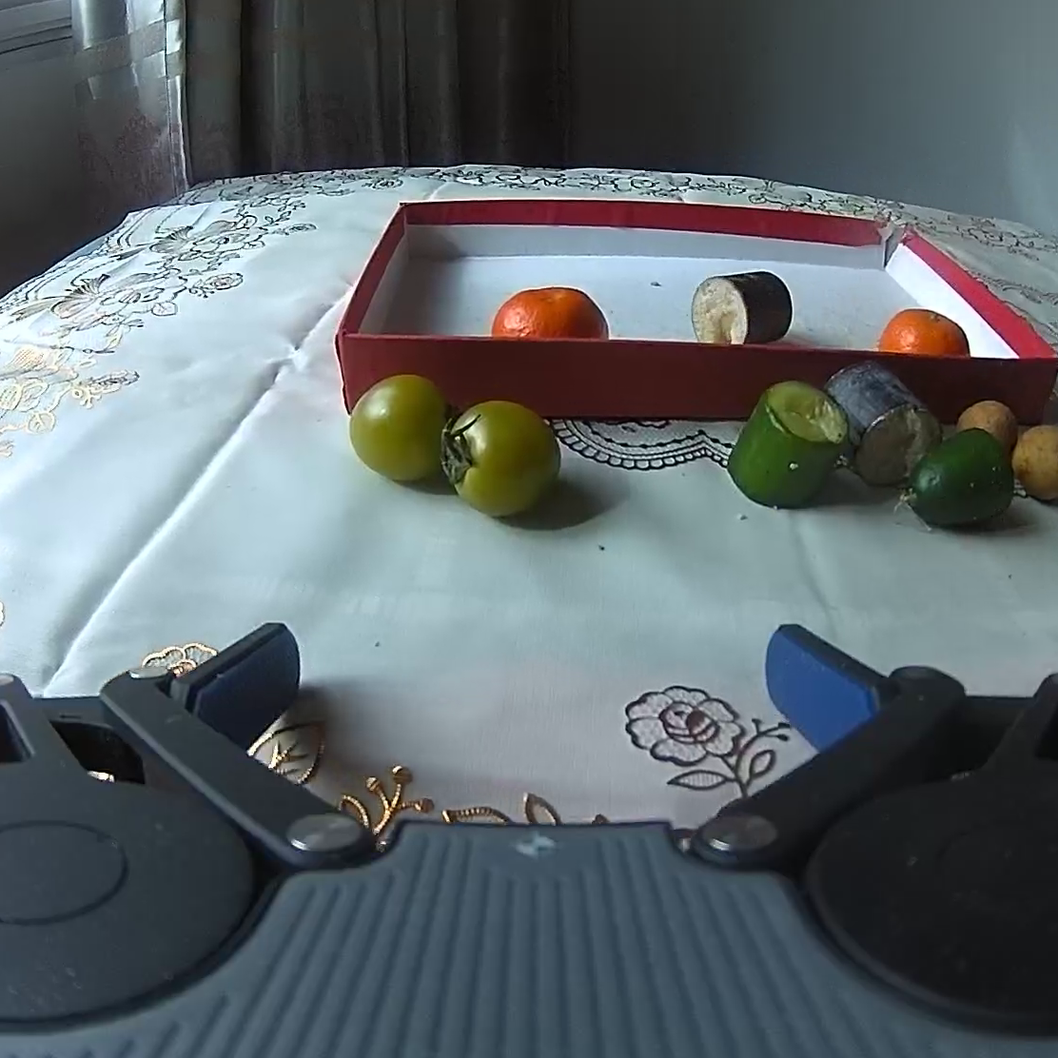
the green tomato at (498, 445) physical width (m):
0.033
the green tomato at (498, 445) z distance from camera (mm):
200
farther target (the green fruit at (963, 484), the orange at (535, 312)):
orange
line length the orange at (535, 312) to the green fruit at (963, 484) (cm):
16.2
